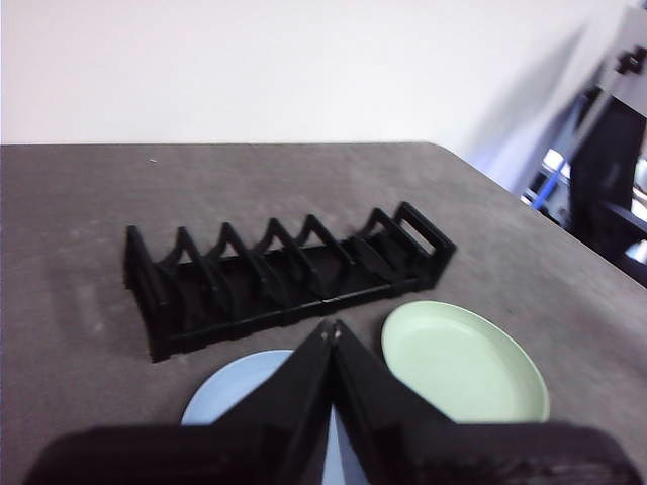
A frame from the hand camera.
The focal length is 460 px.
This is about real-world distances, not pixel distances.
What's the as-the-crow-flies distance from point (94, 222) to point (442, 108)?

87.7 centimeters

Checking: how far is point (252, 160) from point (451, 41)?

They're about 54.2 centimeters apart.

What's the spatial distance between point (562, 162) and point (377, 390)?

143.9 centimeters or so.

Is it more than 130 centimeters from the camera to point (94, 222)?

No.

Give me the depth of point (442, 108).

115.9 centimeters, roughly.

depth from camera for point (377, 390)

Depth: 9.0 centimeters.

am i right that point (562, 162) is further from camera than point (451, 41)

Yes.

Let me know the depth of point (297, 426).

Maybe 7.9 centimeters.

